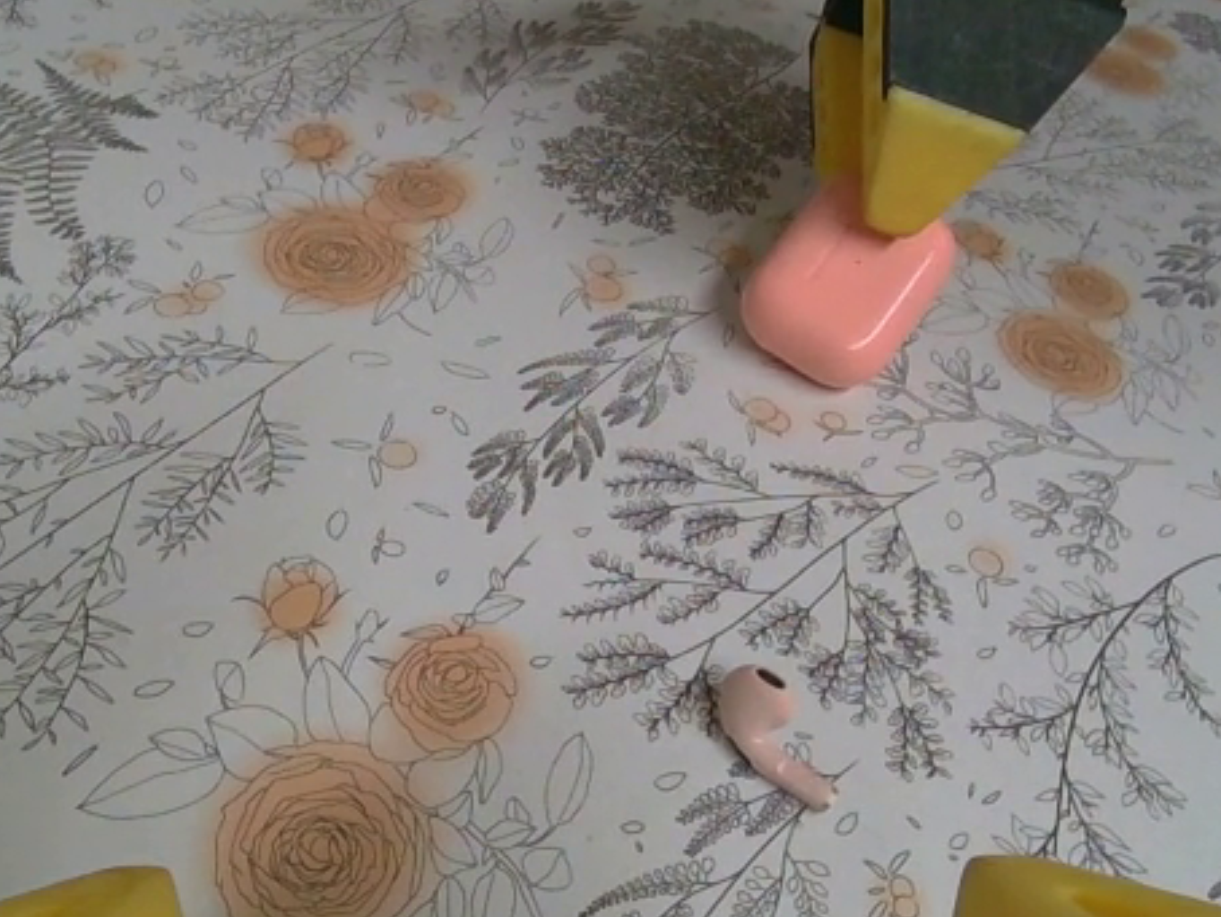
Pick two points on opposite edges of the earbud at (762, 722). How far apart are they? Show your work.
True span ≈ 2.9 cm
Edge pixels: (737, 671), (803, 803)
Span in pixels = sqrt((803 - 737)^2 + (803 - 671)^2) = 148 px
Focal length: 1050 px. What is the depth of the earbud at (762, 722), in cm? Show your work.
Depth = focal length * true span / span in pixels = 1050 * 2.9 / 148 = 20.6 cm
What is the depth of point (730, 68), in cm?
40.2
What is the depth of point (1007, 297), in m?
0.335
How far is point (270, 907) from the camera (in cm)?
18.5
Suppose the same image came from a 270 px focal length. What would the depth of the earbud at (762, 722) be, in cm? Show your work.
Depth = focal length * true span / span in pixels = 270 * 2.9 / 148 = 5.3 cm
